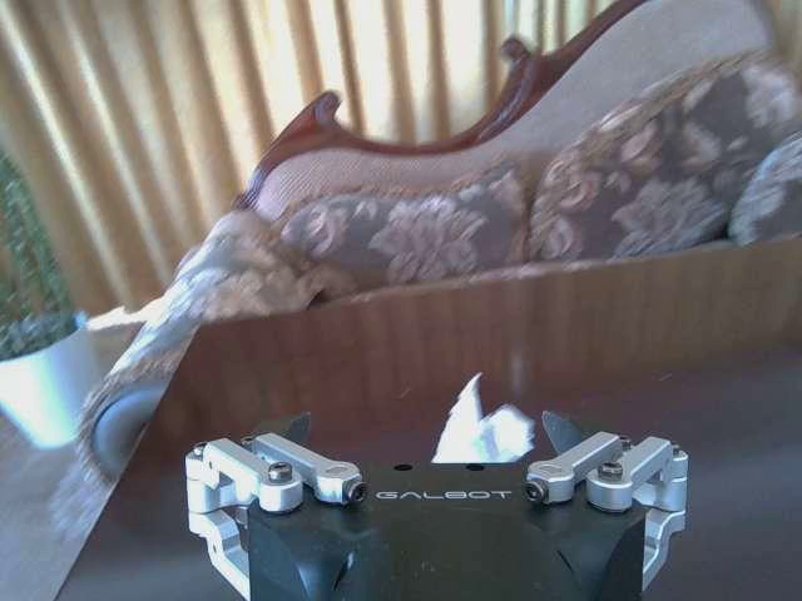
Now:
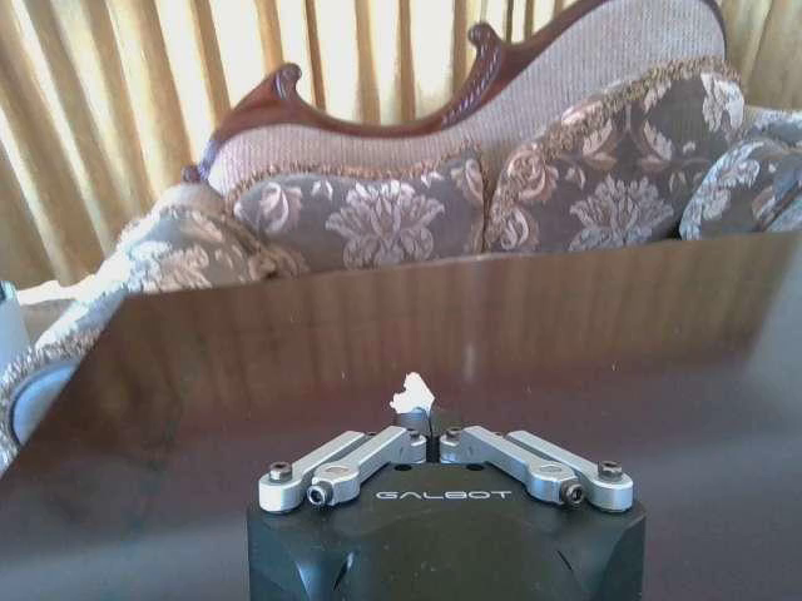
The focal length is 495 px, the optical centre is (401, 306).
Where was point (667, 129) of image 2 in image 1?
[710, 128]
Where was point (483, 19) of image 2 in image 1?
[513, 33]
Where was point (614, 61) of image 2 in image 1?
[652, 63]
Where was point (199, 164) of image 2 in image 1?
[248, 193]
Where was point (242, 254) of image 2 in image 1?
[291, 277]
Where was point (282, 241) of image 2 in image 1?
[328, 261]
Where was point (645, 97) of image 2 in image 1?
[686, 97]
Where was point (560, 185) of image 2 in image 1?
[601, 192]
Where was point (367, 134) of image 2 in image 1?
[406, 153]
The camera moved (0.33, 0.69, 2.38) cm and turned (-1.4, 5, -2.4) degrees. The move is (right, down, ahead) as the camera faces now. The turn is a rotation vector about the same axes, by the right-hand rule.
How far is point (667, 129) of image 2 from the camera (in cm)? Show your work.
Same point in image 1: (710, 128)
Lens distortion: small
Without the rotation = (710, 128) rotated by (1.4, -5, 2.4) degrees = (662, 135)
Shift in y = 135 - 129 = 6 px, too small to triangulate
Depth ≈ 130.4 cm
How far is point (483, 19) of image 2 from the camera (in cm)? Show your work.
Same point in image 1: (513, 33)
Lens distortion: small
Without the rotation = (513, 33) rotated by (1.4, -5, 2.4) degrees = (481, 26)
Shift in y = 26 - 19 = 7 px, too small to triangulate
Depth ≈ 183.2 cm
